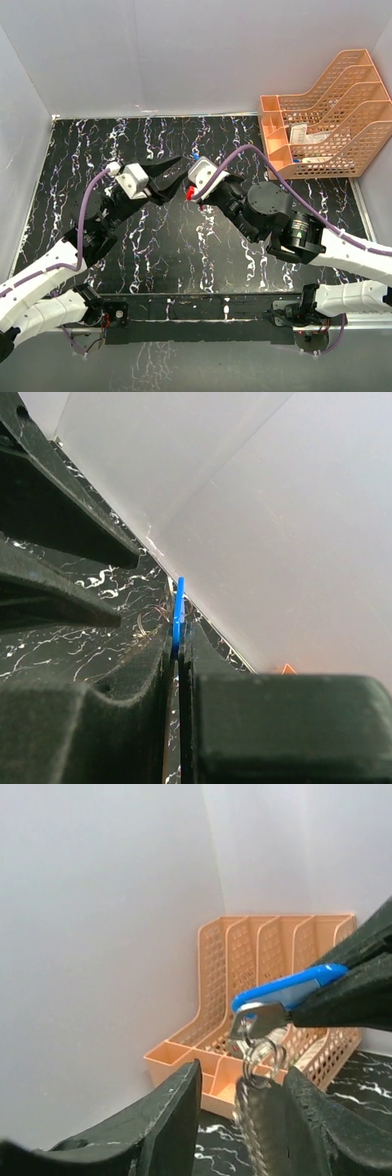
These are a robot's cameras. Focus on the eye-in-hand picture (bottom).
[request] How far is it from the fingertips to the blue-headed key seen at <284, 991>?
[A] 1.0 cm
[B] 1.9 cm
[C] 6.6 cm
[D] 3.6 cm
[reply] [D] 3.6 cm
